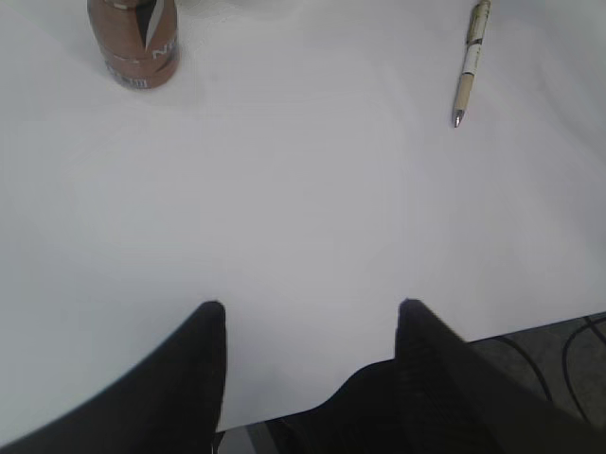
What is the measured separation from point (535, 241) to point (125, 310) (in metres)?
0.373

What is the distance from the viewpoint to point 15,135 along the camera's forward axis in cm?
34.8

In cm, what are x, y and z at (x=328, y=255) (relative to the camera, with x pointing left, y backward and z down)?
(-2.1, -39.5, 3.8)

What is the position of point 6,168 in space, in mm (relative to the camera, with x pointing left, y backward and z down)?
(217, -343, -31)

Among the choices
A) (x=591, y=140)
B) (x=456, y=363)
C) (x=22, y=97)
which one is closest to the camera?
(x=456, y=363)

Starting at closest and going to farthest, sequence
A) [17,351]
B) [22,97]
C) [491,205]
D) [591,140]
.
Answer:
[17,351] → [22,97] → [491,205] → [591,140]

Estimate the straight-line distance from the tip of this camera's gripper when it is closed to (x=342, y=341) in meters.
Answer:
0.278

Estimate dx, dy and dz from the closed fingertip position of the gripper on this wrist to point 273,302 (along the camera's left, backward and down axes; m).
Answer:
(0.027, -0.256, 0.042)

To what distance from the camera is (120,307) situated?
13.63 inches

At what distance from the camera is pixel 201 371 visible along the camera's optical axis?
96 mm

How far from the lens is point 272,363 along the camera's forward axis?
1.209 feet

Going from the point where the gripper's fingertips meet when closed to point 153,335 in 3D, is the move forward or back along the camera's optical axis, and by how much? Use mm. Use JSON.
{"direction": "forward", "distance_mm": 229}

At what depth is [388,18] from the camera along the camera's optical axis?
17.63 inches

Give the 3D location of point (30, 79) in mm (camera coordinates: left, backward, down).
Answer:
(207, -358, -100)

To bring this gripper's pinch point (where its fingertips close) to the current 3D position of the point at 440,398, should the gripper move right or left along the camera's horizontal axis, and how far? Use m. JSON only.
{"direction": "right", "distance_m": 0.023}

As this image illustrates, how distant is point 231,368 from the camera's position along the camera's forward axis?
360mm

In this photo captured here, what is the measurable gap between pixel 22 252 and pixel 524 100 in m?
0.467

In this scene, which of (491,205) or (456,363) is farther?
(491,205)

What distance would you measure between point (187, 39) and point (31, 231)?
0.196 metres

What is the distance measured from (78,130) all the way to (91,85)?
3.8cm

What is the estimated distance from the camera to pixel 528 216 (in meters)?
0.454

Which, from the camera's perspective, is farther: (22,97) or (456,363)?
(22,97)

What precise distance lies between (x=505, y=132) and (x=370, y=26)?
16.8cm

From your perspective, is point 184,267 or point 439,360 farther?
point 184,267

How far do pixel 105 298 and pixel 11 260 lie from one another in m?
0.069

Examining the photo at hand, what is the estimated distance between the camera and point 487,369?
0.278 ft

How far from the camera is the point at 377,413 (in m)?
0.392
